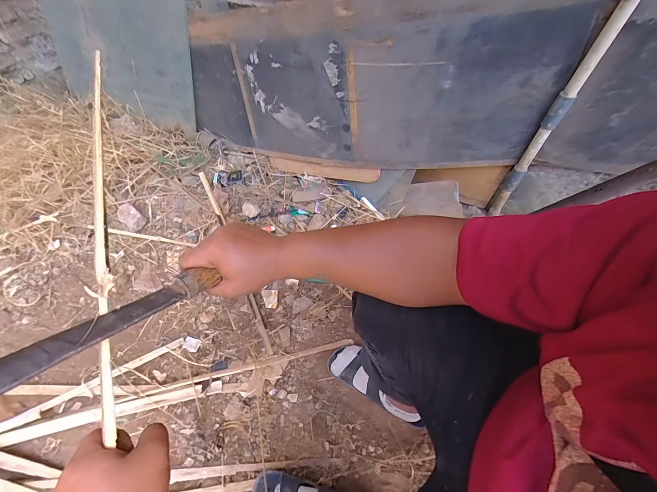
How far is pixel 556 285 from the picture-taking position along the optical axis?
25.9cm

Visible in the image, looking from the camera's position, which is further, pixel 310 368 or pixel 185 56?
pixel 185 56

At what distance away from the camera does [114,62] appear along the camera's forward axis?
1.21 m

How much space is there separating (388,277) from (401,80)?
623 mm

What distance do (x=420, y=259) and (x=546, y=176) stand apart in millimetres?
795

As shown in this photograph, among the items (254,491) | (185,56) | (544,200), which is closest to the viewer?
(254,491)

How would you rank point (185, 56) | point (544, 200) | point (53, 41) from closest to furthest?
point (544, 200) → point (185, 56) → point (53, 41)

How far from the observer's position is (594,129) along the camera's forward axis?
75.7 centimetres

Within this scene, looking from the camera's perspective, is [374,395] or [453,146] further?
[453,146]

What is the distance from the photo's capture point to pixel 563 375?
9.57 inches

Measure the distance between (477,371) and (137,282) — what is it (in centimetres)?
96.4

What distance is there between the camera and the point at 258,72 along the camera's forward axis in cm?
93.3

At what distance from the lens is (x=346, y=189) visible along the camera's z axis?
104.7 cm

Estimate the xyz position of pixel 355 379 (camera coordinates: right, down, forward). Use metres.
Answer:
(0.065, 0.319, 0.697)

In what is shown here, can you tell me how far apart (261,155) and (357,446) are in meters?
0.99

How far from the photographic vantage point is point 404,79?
755mm

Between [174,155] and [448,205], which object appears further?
[174,155]

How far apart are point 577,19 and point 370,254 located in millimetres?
749

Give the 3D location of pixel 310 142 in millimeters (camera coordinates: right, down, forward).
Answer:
(-60, -348, 982)

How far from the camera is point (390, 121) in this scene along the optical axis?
83.2 cm

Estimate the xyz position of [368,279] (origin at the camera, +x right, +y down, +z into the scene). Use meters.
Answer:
(0.051, 0.042, 0.369)

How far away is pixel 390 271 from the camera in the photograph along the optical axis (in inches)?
14.38

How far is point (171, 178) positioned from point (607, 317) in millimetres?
1239
